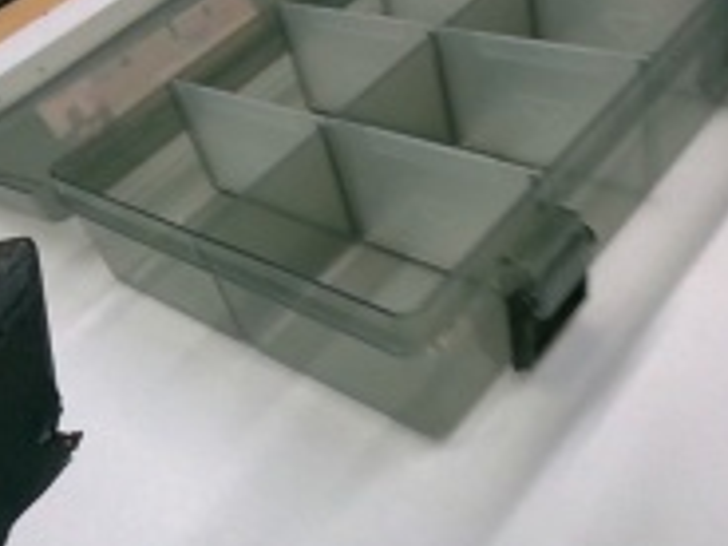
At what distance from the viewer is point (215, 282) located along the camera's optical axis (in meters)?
0.21

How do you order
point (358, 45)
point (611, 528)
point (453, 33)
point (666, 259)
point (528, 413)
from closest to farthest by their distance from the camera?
point (611, 528), point (528, 413), point (666, 259), point (453, 33), point (358, 45)

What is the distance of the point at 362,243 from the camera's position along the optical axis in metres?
0.24

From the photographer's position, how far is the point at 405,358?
0.569 ft

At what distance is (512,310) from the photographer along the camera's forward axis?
183 millimetres

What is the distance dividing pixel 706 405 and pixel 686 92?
8.8 centimetres

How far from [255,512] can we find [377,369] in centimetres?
4.2

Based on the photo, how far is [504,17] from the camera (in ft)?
0.88

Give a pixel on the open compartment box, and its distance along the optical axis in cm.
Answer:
(401, 144), 20.9 cm

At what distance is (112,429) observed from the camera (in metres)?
0.22

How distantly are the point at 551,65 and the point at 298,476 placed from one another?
0.12 metres

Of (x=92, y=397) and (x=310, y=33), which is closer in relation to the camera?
(x=92, y=397)

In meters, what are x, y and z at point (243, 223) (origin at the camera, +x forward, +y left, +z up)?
(0.211, 0.030, 0.012)

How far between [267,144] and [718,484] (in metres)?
0.15

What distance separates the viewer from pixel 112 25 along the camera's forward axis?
40.3 cm

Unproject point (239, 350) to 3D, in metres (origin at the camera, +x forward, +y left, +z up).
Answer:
(0.229, 0.033, -0.021)

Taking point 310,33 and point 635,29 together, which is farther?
point 310,33

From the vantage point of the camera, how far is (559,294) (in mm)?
186
